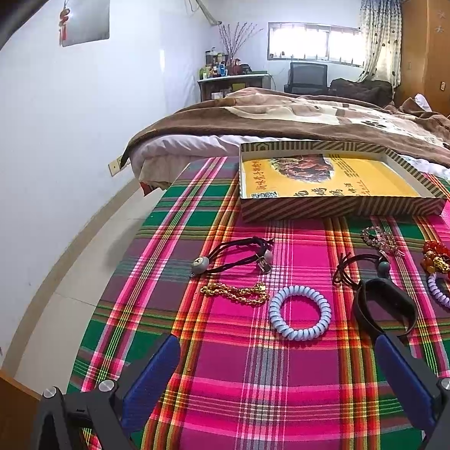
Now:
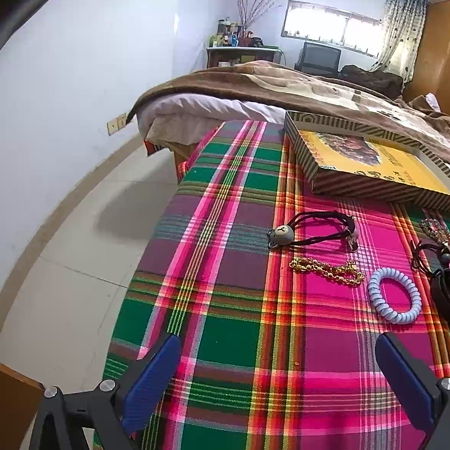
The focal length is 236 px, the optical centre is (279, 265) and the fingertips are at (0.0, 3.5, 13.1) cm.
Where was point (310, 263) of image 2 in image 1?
[219, 287]
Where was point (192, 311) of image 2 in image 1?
[128, 328]
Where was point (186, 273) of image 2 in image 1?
[128, 301]
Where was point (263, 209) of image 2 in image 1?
[195, 244]
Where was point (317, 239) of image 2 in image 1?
[228, 266]
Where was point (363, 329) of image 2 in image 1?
[255, 345]
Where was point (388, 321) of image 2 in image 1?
[285, 337]
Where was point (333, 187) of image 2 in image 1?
[259, 213]
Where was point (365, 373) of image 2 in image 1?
[248, 384]
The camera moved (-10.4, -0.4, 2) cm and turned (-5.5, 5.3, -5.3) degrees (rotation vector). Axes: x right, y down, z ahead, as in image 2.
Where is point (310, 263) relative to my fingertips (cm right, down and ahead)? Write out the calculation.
Match in image 1: (219, 287)
Lens distortion: small
Corrected for the turn = (219, 287) rotated by (5.5, -5.3, 5.3) degrees = (195, 258)
Parallax in x = 195 − 310 = -115 px
Pixels from centre = 195 − 279 = -84 px
Depth = (focal length × move right − pixels from centre × move ahead) / parallax = (236 × (-10.4) − (-84) × 2) / (-115) = (-2454.4 − (-168)) / (-115) = -2286.4 / (-115) = 19.9 cm
Right of the camera = (x − centre x) × depth / focal length = (310 − 279) × 19.9 / 236 = 2.6 cm
Down from the camera = (y − centre y) × depth / focal length = (263 − 265) × 19.9 / 236 = -0.2 cm
Offset = (right, down, depth) − fingertips = (2.6, -0.2, 19.9) − (0.0, 3.5, 13.1) = (2.6, -3.7, 6.8) cm
Would the fingertips close on that exact spot? no
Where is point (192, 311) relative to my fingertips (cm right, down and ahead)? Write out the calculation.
Match in image 1: (128, 328)
Lens distortion: too large to triangulate
Depth by eye ≈ 15.3 cm
Right of the camera ≈ -6.0 cm
Down from the camera ≈ 3.2 cm
Offset = (right, down, depth) − fingertips = (-6.0, 3.2, 15.3) − (0.0, 3.5, 13.1) = (-6.0, -0.3, 2.2) cm
Would the fingertips close on that exact spot? no
